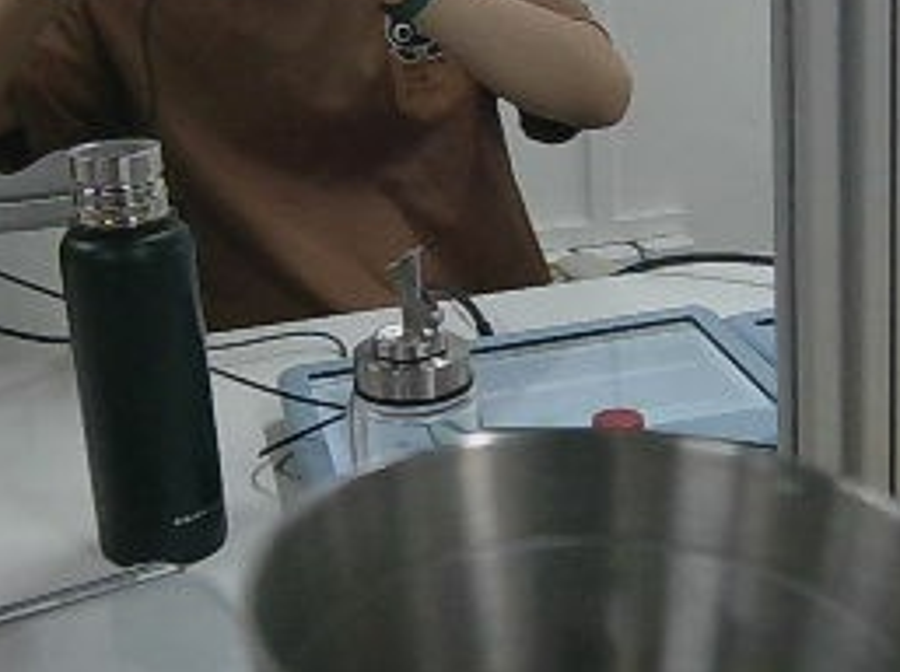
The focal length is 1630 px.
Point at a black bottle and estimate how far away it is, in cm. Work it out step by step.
Pixel: (127, 250)
Opposite edges: (76, 360), (205, 343)
Size in the image = √((205 − 76)² + (360 − 343)²) = 130 px
Physical size ≈ 6.7 cm
Distance from the camera = focal length × physical size / size in the image = 1630 × 6.7 / 130 = 84.0 cm
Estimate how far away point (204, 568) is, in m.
0.873
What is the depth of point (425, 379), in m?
0.689
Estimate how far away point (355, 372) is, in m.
0.697
